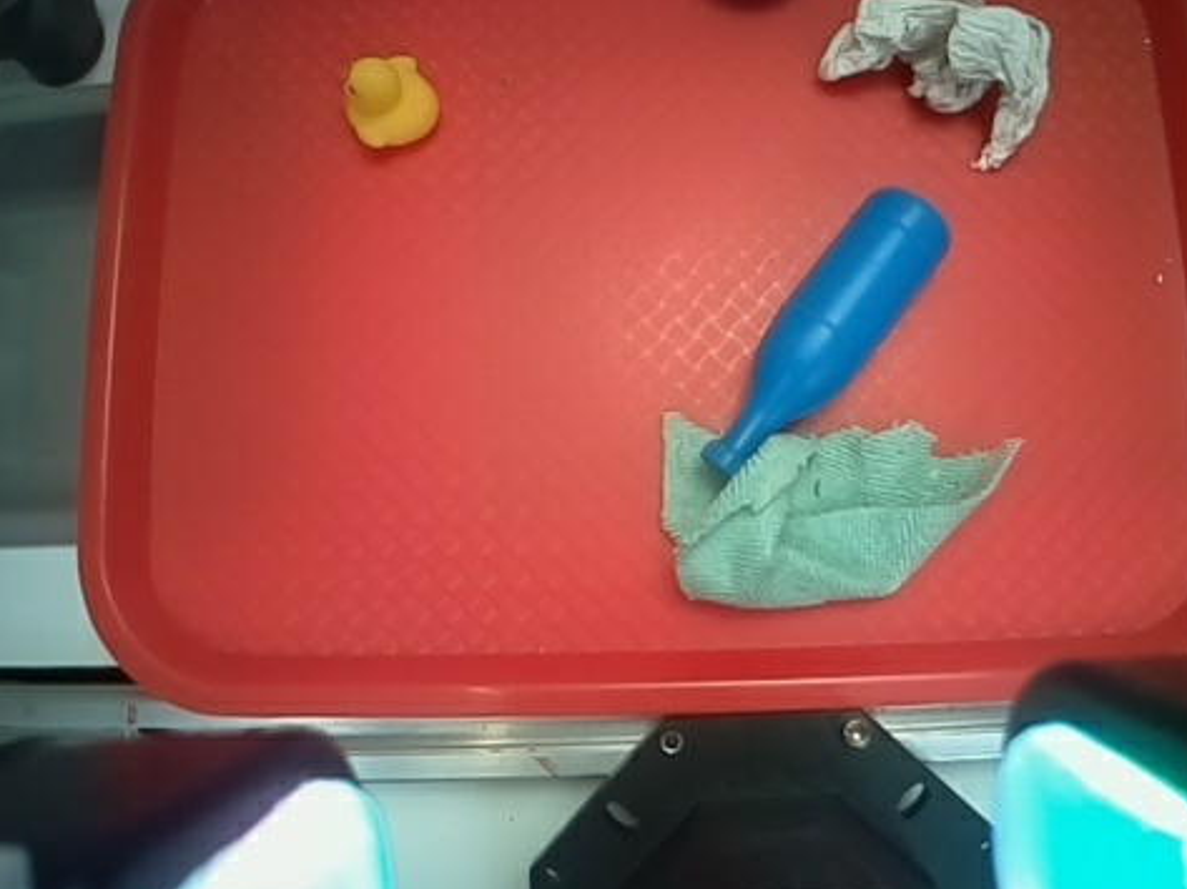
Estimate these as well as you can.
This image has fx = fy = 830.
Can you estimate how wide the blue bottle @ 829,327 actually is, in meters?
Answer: 0.032
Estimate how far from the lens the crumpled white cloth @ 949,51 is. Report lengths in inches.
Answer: 10.5
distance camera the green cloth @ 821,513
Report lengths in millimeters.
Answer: 263
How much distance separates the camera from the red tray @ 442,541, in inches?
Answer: 11.1
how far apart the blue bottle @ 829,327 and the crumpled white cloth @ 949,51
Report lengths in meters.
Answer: 0.101
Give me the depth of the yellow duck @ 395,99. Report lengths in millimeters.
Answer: 281
